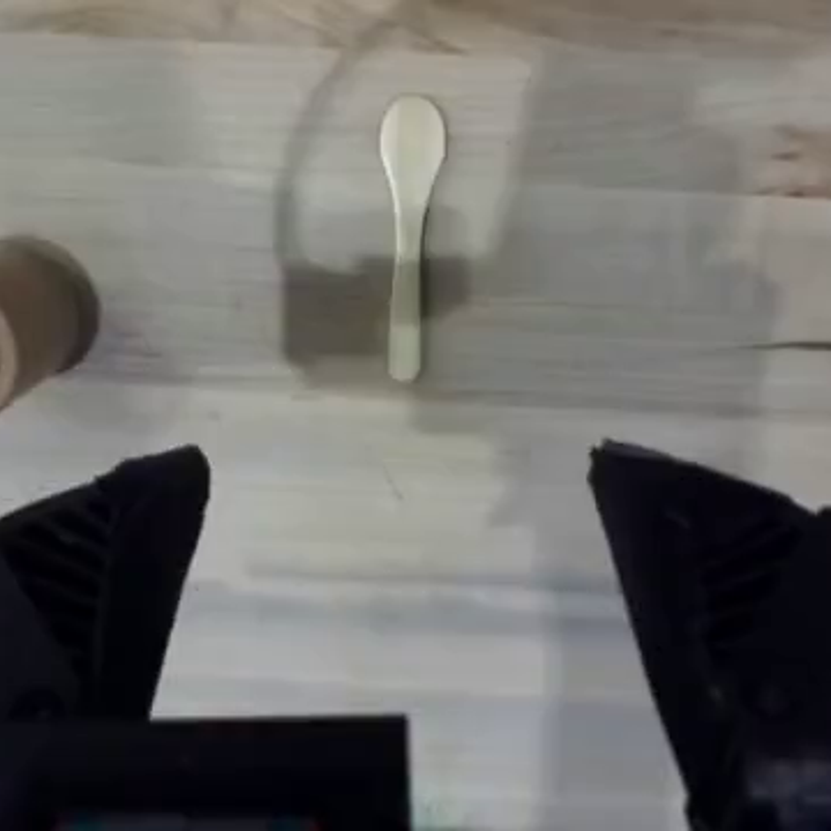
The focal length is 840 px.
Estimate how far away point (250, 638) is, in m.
0.399
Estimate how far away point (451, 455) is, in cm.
36.5
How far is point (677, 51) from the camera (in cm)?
31.0
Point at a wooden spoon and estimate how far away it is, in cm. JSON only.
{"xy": [412, 141], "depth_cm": 32.1}
